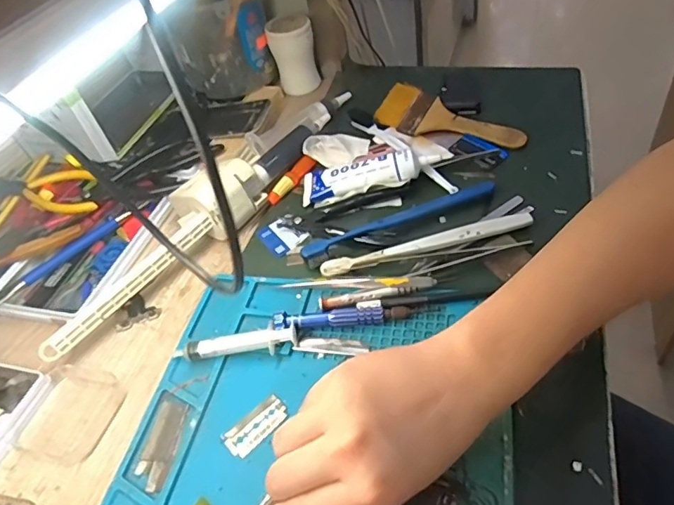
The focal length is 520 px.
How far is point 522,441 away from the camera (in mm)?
318

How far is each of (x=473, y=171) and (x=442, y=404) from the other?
276mm

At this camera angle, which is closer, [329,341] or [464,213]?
[329,341]

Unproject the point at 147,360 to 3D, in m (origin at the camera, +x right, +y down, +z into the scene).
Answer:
(-0.142, 0.081, 0.415)

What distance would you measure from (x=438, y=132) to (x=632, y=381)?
846mm

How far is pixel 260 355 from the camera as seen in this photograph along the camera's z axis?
0.393 metres

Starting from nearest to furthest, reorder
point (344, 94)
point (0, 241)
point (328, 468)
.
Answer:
point (328, 468) → point (0, 241) → point (344, 94)

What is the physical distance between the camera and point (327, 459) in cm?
26.0

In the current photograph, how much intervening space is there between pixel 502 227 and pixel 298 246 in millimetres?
179

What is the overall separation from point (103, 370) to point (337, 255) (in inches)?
7.81

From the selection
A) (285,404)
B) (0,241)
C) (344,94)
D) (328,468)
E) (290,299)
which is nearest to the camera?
(328,468)

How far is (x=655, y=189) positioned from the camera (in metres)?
0.278

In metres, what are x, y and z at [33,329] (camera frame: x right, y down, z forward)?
(-0.247, 0.062, 0.457)

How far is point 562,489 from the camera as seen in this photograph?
297 mm

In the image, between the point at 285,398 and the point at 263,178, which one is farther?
the point at 263,178

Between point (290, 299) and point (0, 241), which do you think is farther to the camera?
point (0, 241)

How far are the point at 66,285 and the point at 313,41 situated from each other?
1.226 feet

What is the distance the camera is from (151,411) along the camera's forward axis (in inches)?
14.84

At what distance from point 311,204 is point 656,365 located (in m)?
0.934

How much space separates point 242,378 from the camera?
1.261 ft

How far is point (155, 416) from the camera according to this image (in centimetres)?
37.3

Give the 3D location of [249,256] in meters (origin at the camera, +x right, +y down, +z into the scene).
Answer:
(-0.076, 0.003, 0.469)

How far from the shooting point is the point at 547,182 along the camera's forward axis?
1.516ft
